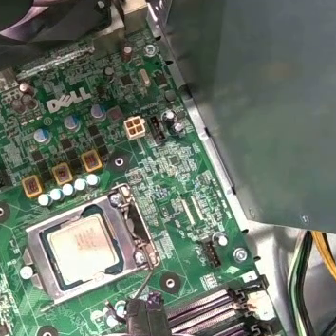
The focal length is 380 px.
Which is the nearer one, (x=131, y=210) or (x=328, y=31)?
(x=328, y=31)

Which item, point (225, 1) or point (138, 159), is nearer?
point (225, 1)

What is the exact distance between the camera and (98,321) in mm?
211

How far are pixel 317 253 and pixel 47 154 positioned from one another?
0.174m

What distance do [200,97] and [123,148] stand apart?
0.055 meters

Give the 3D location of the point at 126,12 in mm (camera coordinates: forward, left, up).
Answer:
(204, 23, 86)

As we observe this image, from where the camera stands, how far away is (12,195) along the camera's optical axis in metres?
0.211

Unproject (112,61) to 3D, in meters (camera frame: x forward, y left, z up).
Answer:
(0.227, 0.034, 0.065)

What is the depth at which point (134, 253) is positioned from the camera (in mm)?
214

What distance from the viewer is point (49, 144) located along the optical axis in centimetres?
21.6

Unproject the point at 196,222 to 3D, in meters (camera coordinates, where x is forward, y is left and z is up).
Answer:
(0.224, -0.016, -0.032)

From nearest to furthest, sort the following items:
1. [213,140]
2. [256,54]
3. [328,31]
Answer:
[328,31], [256,54], [213,140]

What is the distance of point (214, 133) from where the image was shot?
9.03 inches

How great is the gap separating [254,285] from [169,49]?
0.148 m

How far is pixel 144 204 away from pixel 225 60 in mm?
94

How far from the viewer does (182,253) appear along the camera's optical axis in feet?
0.726

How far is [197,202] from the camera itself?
0.225m

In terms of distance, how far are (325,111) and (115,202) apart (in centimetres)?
13.1

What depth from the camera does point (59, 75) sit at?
0.725 feet

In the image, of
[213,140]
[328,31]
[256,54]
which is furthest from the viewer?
[213,140]

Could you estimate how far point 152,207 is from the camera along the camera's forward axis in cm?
22.1

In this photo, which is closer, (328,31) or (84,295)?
(328,31)

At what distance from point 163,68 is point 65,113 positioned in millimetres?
66
